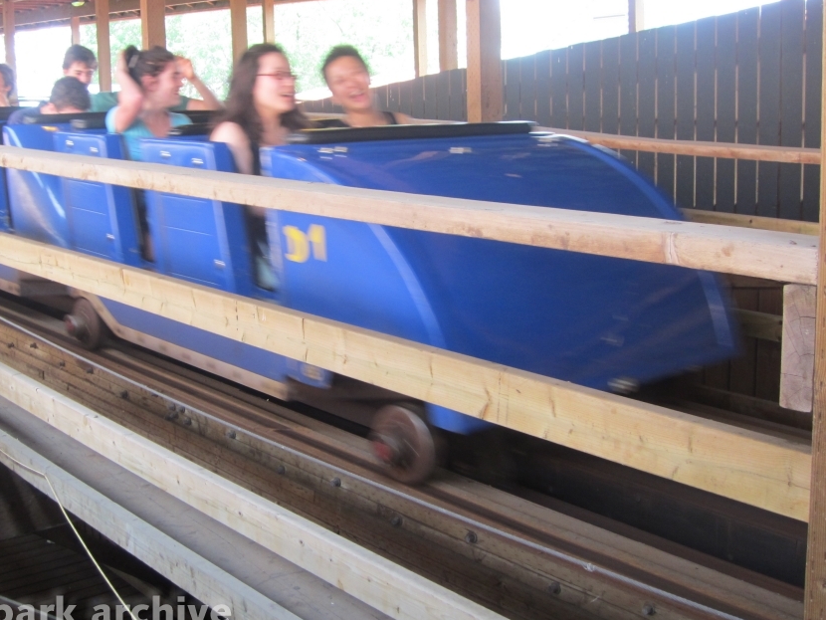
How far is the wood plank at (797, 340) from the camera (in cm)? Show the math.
Endpoints: (800, 285), (795, 410)
Physical span ≈ 14.2 cm
Apparent span = √((800 − 795)² + (410 − 285)²) = 125 px
Focal length ≈ 1020 px
Depth = focal length × physical span / apparent span = 1020 × 14.2 / 125 = 115.9 cm
